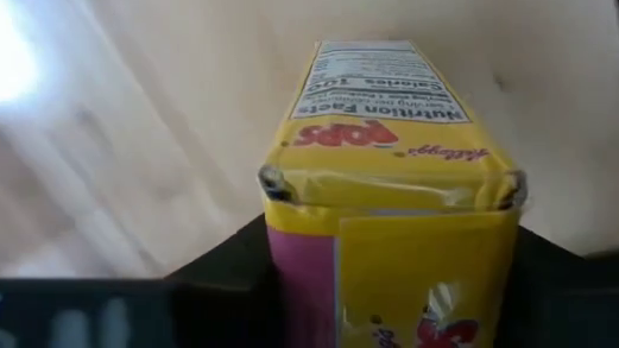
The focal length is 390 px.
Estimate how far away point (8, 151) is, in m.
0.256
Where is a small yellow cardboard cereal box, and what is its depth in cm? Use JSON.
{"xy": [391, 177], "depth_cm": 5.7}
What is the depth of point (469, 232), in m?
0.058
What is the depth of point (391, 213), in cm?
5.7
